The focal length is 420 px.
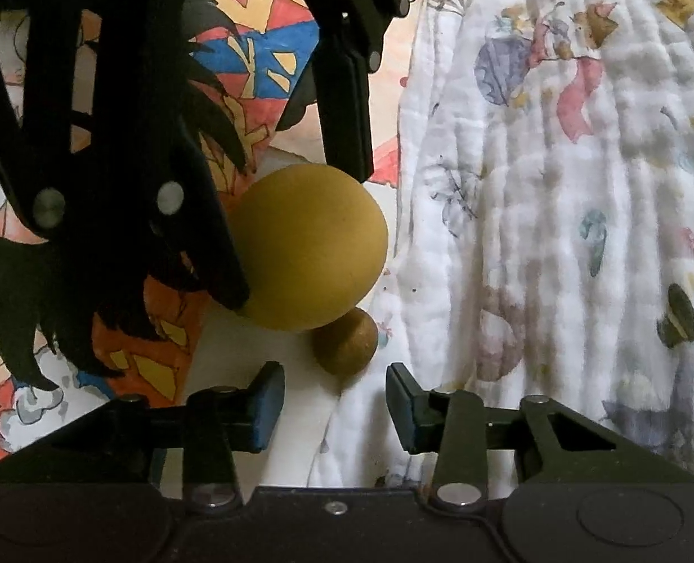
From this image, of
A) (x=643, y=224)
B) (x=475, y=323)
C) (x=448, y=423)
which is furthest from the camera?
(x=475, y=323)

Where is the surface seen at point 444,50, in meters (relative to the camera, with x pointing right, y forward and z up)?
(0.052, 0.196, 0.122)

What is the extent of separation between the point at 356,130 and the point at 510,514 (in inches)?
4.86

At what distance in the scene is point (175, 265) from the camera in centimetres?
14.2

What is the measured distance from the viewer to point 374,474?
177 millimetres

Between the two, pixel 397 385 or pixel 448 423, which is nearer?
pixel 448 423

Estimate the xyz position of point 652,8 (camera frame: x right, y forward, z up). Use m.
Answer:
(0.126, 0.110, 0.110)

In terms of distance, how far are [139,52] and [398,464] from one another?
0.591 feet

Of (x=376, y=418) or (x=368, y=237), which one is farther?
(x=376, y=418)

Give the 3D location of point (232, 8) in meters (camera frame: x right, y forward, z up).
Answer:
(-0.049, 0.151, 0.119)

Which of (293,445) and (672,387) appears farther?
(293,445)

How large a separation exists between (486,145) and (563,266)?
0.073 metres

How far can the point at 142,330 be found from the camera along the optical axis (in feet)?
0.447

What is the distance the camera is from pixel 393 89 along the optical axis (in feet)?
0.661

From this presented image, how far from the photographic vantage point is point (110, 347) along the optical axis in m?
0.129

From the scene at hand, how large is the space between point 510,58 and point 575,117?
5.5cm

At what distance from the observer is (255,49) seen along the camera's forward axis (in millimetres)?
160

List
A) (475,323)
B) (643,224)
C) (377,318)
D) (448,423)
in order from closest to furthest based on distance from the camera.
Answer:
(448,423), (643,224), (475,323), (377,318)

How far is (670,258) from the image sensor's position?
10.0 centimetres

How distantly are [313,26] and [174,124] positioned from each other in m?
0.134

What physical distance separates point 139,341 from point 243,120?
9.5 centimetres

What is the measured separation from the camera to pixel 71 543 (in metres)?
0.037

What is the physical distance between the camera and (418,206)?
0.195 meters
